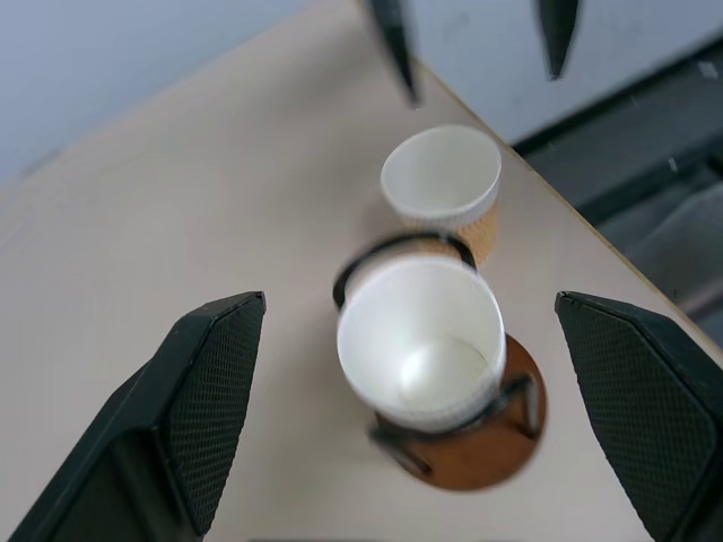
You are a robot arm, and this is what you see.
Operator: Let me know the depth of the point at column 700, row 60. (in inches) Tell me briefly.
Robot: 45.3 inches or so.
Operator: depth of the point at column 643, row 334
(in inches) Tell me briefly.
Robot: 2.9 inches or so.
Operator: The point at column 393, row 363 from the point at column 147, row 385, distance? (in inches) Tell me briefly.
Robot: It's about 8.3 inches.
Operator: Find the distance between the point at column 393, row 363 and the camera. (in inches) Tell me briefly.
Robot: Maybe 10.4 inches.
